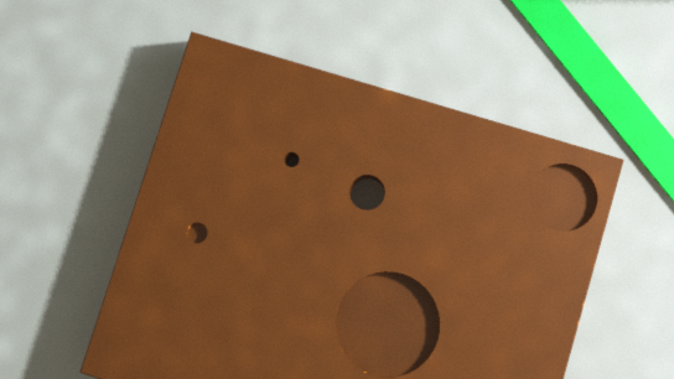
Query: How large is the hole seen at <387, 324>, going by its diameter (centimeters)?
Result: 3.7
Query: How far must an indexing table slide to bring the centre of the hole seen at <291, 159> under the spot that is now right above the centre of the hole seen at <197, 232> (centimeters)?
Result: 4.3
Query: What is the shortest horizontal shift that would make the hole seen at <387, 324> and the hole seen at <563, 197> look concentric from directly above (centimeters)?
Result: 7.8
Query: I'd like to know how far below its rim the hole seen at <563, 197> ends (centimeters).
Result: 0.4
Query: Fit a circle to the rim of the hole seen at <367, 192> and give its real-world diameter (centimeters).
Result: 1.3
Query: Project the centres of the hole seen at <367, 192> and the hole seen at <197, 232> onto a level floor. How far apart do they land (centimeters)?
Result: 6.3
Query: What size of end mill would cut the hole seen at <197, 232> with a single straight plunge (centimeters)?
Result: 0.8
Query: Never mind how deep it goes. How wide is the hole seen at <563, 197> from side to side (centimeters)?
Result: 2.5
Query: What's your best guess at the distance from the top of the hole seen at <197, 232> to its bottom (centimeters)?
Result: 0.3
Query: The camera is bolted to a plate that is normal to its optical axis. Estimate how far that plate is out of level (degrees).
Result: 5
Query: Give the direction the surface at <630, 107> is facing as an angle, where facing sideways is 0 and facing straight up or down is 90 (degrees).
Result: 90
